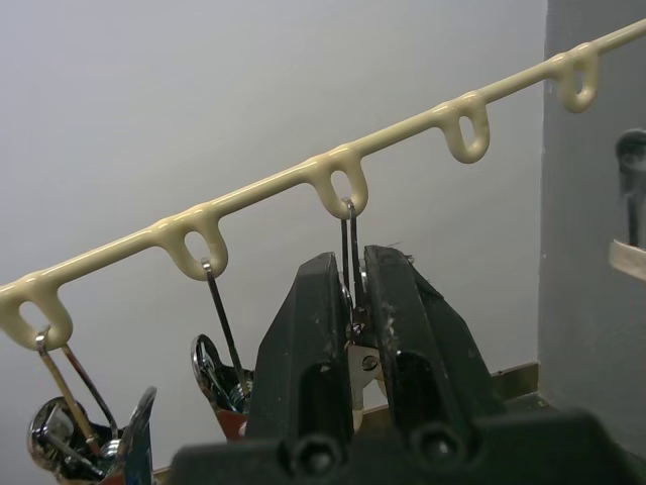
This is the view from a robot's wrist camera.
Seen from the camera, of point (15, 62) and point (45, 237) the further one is point (45, 237).
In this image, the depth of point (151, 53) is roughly 60.4 cm.
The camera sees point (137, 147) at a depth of 64.6 cm.
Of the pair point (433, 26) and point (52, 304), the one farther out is point (433, 26).
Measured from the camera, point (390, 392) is 6.8 cm away.
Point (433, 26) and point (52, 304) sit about 73.5 cm from each other.
